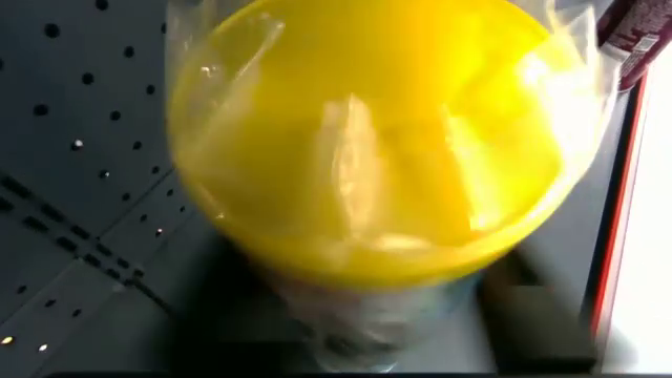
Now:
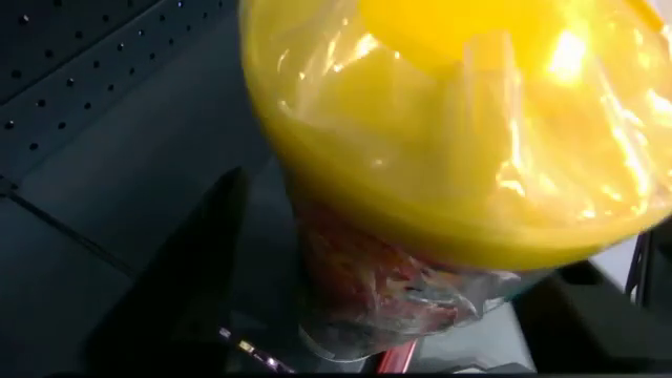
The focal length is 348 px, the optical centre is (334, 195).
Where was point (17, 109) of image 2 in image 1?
[150, 201]
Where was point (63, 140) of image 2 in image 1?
[181, 222]
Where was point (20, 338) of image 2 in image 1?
out of view
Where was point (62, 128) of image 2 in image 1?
[181, 211]
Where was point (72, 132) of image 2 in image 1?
[189, 213]
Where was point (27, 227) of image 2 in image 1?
[154, 321]
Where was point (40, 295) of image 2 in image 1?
out of view
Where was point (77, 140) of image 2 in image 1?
[193, 221]
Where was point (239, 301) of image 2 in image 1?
out of view
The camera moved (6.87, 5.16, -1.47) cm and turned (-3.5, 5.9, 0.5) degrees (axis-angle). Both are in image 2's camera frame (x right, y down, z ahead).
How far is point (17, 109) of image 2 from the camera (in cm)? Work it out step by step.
Match in image 1: (150, 201)
Lens distortion: small
Corrected for the turn = (150, 201) rotated by (3.5, -5.9, -0.5) degrees = (101, 181)
Shift in x = 101 - 17 = 84 px
Pixels from centre = 101 - 334 = -233 px
Depth = (focal length · move right - pixels from centre · move ahead) / shift = (348 · 6.87 - (-233) · (-1.47)) / 84 = (2390.76 - 342.51) / 84 = 2048.25 / 84 = 24.4 cm
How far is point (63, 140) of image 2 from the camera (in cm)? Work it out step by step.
Match in image 1: (181, 222)
Lens distortion: small
Corrected for the turn = (181, 222) rotated by (3.5, -5.9, -0.5) degrees = (137, 203)
Shift in x = 137 - 63 = 74 px
Pixels from centre = 137 - 334 = -197 px
Depth = (focal length · move right - pixels from centre · move ahead) / shift = (348 · 6.87 - (-197) · (-1.47)) / 74 = (2390.76 - 289.59) / 74 = 2101.17 / 74 = 28.4 cm
